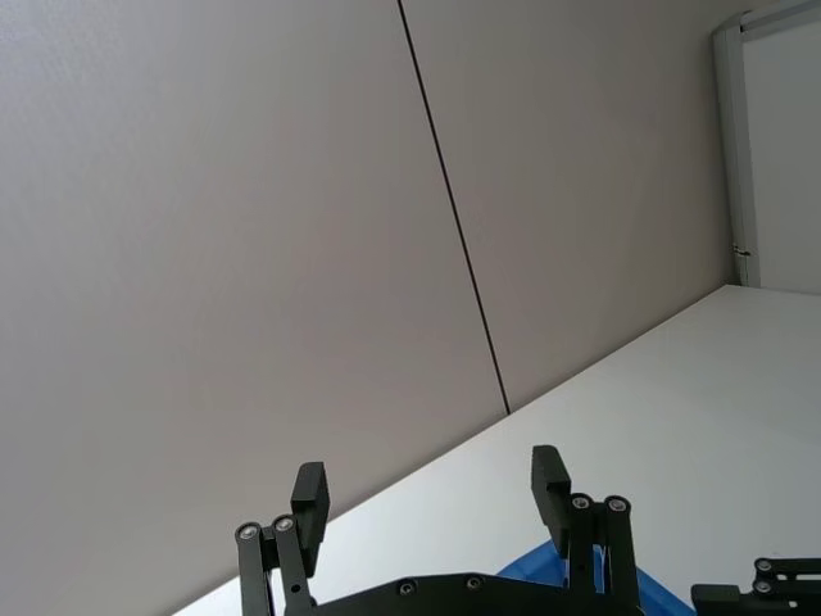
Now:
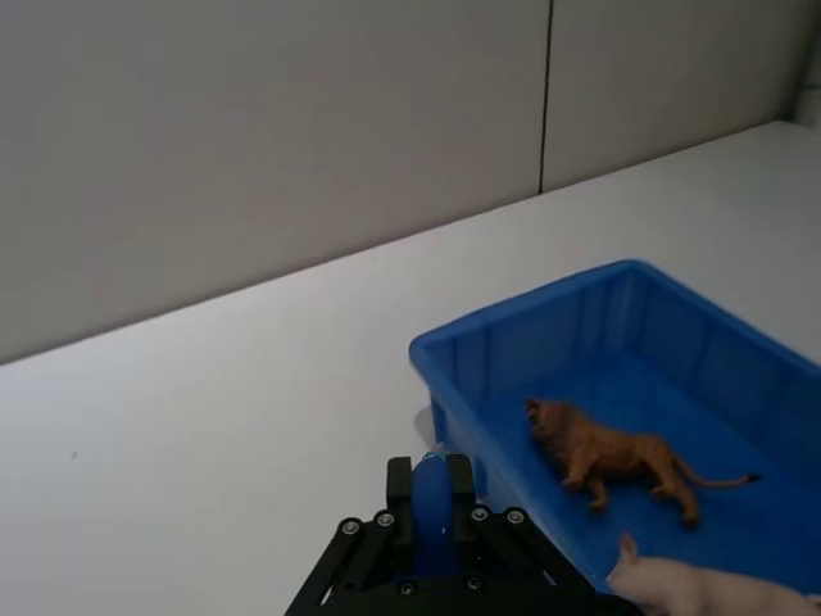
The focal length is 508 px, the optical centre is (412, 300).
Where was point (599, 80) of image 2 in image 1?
[533, 302]
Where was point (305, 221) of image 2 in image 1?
[271, 505]
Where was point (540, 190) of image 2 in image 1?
[508, 410]
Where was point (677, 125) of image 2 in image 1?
[626, 316]
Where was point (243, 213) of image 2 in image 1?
[206, 515]
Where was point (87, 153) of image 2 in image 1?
[47, 502]
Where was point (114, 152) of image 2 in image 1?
[74, 493]
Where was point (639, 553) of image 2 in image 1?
out of view
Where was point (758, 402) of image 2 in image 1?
out of view
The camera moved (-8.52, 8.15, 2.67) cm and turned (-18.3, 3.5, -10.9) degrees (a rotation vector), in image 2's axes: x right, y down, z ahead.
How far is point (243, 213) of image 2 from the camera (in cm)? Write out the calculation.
In image 1: (206, 515)
Lens distortion: small
With the camera's turn undone = (206, 515) rotated by (18.3, -3.5, 10.9) degrees = (163, 303)
Disparity in y = 303 - 213 = 90 px
Pixels from centre = 303 - 300 = 3 px
Depth = (focal length * move down - pixels from centre * move ahead) / disparity = (508 * 8.15 - 3 * 2.67) / 90 = (4140.2 - 8.01) / 90 = 4132.19 / 90 = 45.9 cm
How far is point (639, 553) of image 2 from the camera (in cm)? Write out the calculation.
In image 1: out of view, so can't triangulate
Estimated depth: about 25.3 cm
